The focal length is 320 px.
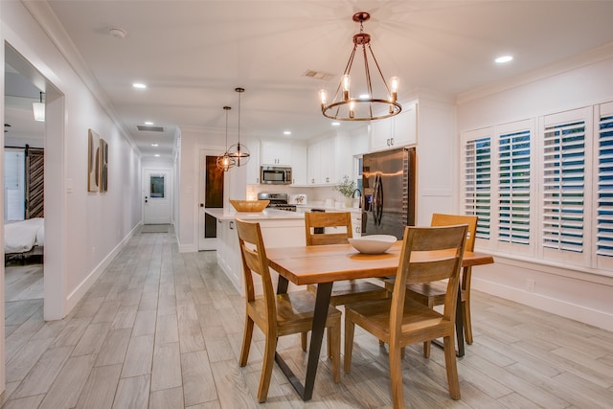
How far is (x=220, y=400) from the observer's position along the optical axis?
1761 millimetres

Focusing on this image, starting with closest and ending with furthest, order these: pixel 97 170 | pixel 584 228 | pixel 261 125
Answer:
pixel 584 228 < pixel 97 170 < pixel 261 125

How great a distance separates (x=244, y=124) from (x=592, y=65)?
15.8ft

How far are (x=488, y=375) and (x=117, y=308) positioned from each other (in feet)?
10.4

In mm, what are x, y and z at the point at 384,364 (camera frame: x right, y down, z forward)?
(522, 1069, 2156)

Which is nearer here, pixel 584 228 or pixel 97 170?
pixel 584 228

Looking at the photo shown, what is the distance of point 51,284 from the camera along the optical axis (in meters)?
2.80

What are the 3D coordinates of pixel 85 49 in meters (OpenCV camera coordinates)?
(-2.02, -1.42, 2.95)

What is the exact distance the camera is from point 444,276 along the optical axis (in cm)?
169

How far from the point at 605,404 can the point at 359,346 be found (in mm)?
1401

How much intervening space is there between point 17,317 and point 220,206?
3.86 meters

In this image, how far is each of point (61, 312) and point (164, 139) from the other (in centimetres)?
559

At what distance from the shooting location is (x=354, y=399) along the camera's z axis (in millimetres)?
1768

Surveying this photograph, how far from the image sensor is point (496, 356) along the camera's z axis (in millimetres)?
2275

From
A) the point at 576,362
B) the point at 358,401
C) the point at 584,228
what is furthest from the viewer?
the point at 584,228

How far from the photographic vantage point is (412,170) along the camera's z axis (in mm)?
4070

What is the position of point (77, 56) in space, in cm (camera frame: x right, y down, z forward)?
(-216, -140, 304)

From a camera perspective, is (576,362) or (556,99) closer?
(576,362)

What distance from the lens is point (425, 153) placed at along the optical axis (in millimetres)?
4039

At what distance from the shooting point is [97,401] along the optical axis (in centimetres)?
174

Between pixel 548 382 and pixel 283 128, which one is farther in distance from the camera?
pixel 283 128

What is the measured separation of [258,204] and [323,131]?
294 cm

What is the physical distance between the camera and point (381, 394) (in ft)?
5.98
